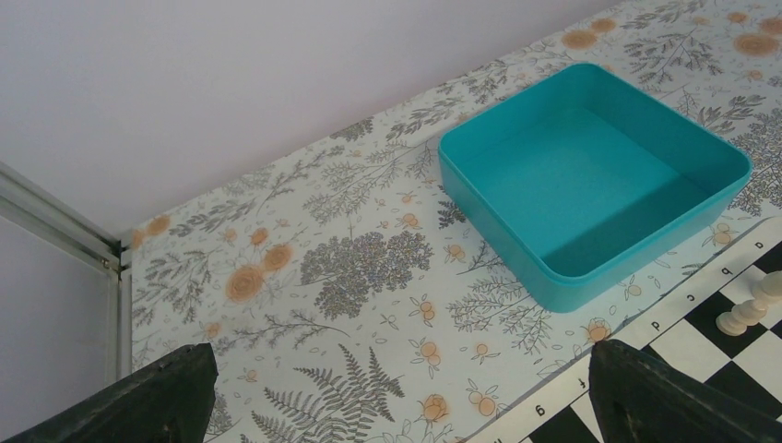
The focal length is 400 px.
viewer distance to the checkered board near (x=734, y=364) (metres) = 0.28
the checkered board horizontal side vs hand = right
the teal box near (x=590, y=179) along-axis offset from fingertips (metres) = 0.29
